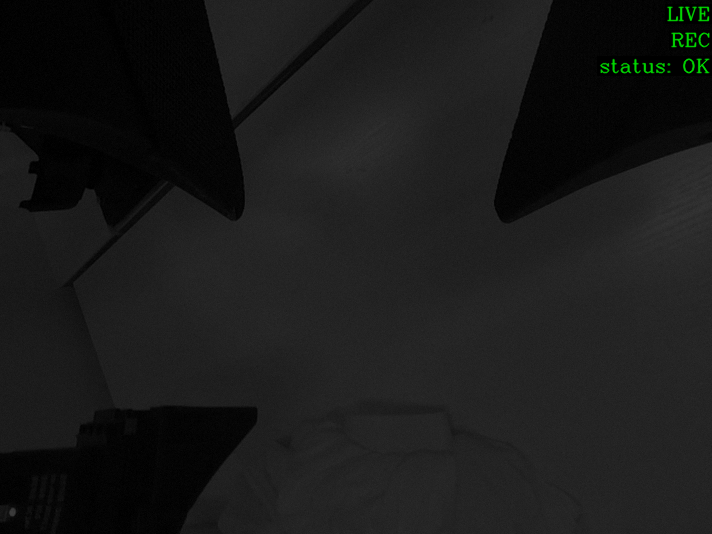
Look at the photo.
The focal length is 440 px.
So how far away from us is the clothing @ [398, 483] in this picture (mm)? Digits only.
340
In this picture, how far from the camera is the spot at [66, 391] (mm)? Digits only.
657
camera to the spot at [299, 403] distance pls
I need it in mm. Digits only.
477
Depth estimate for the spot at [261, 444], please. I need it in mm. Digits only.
513
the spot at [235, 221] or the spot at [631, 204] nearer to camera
spot at [631, 204]
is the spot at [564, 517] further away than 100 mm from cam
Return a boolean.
True
